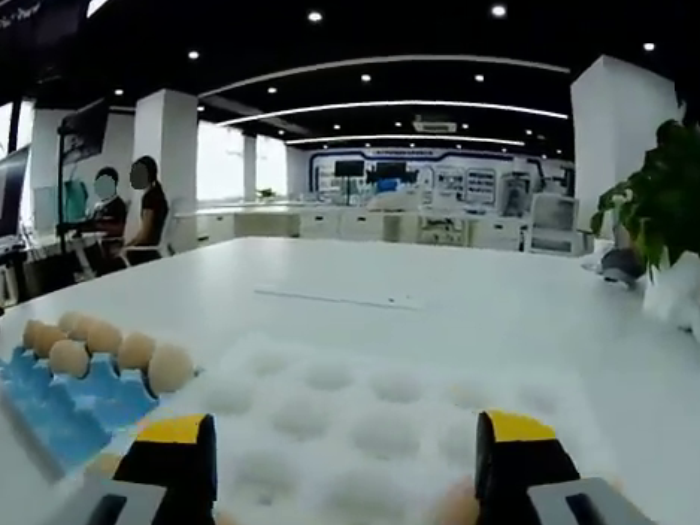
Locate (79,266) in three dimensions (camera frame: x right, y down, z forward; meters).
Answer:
(-1.858, 0.011, 1.580)

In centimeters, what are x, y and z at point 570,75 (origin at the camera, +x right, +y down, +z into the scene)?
(292.1, -249.9, 284.3)

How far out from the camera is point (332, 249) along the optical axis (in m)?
0.968

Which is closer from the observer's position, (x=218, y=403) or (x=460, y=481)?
(x=460, y=481)

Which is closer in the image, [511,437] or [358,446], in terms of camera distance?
[511,437]

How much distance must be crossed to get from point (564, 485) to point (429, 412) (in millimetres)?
143

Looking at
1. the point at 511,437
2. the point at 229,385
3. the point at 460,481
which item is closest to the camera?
the point at 511,437

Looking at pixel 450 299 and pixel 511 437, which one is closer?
pixel 511 437

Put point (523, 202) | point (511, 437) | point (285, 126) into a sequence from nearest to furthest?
point (511, 437) → point (523, 202) → point (285, 126)

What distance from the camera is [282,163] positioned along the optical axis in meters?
6.114

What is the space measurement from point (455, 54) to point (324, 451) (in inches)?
171.33

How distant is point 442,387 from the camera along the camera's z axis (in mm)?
213

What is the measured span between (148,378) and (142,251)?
7.010 ft

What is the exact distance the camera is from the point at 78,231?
61.53 inches

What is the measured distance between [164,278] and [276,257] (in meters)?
0.322

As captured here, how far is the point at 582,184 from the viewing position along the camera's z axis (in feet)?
9.568

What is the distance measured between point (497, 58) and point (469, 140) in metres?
2.966

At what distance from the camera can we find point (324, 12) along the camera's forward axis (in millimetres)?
2530

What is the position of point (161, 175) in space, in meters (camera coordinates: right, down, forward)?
(-2.628, -1.244, 3.740)

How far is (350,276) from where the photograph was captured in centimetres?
65.2

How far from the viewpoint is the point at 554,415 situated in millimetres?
164

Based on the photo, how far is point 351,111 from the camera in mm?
5648

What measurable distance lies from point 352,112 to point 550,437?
6.342 m
